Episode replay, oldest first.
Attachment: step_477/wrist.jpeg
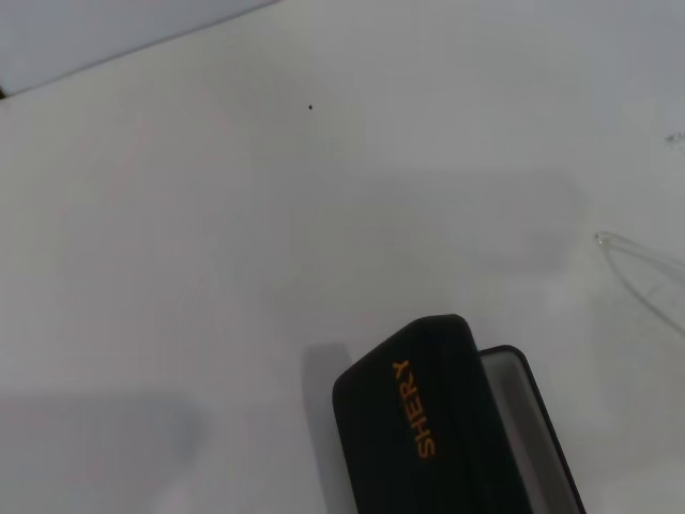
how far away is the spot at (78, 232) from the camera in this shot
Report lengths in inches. Roughly 12.2 in from the viewpoint.
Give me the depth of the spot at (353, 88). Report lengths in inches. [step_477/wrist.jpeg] I'd say 14.1 in.
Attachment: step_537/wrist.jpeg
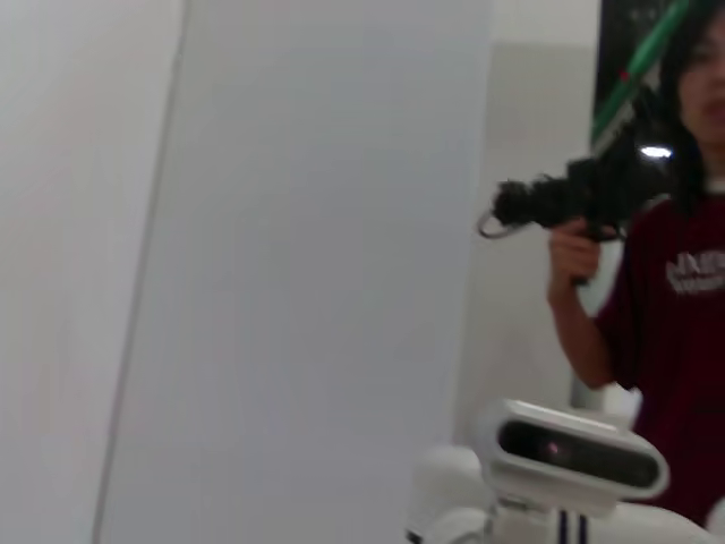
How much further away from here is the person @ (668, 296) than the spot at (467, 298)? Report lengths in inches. Around 11.1 in deeper.
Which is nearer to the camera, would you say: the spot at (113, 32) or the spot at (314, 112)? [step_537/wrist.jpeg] The nearer one is the spot at (113, 32).
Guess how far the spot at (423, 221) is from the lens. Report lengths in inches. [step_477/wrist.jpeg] Looks like 12.9 in.
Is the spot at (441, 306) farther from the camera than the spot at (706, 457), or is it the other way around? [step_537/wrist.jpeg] The spot at (706, 457) is farther.
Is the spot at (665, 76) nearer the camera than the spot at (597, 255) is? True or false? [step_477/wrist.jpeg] False.
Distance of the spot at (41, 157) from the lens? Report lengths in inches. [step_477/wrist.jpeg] Roughly 12.7 in.
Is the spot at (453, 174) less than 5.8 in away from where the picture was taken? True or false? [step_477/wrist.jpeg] False.
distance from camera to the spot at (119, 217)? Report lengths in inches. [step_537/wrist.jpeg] That's 29.0 in.
